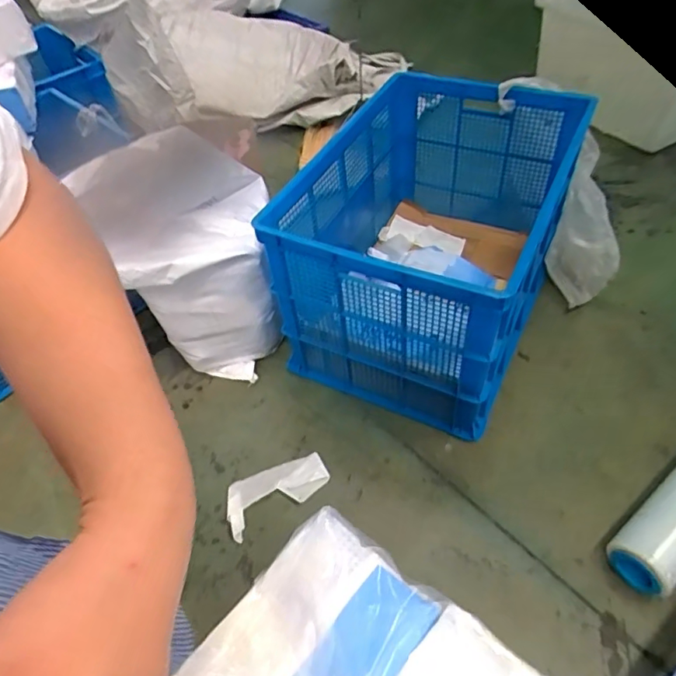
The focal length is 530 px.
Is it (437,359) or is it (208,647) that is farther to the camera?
(437,359)

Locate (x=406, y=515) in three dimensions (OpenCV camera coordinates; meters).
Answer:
(0.153, 0.394, 1.171)

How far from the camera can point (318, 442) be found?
1336mm

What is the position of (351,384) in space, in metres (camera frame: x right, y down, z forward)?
(0.037, 0.124, 1.417)

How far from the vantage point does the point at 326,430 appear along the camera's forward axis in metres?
1.359

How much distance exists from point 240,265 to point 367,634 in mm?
981

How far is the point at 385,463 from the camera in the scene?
1283 mm

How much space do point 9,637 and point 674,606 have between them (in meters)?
1.196

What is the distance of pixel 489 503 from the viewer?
3.927 feet

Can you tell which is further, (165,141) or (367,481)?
(367,481)

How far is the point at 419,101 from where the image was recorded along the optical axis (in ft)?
5.167

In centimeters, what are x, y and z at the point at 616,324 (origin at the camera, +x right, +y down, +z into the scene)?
(81.3, -4.0, 154.1)

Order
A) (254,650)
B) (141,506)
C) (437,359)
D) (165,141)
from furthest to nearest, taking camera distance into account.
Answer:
(437,359) → (165,141) → (254,650) → (141,506)

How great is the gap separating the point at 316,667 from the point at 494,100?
58.46 inches

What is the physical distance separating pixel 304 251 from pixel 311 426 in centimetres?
49.7

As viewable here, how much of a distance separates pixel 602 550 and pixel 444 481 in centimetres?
35.2

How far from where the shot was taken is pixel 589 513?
1.178m

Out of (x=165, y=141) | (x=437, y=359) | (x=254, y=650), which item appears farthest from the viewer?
(x=437, y=359)

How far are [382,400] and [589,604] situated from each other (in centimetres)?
63.2

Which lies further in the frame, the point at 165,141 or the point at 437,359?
the point at 437,359

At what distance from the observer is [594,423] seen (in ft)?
4.377

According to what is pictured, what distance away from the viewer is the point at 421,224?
1884 millimetres

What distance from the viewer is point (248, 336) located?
1.437 metres
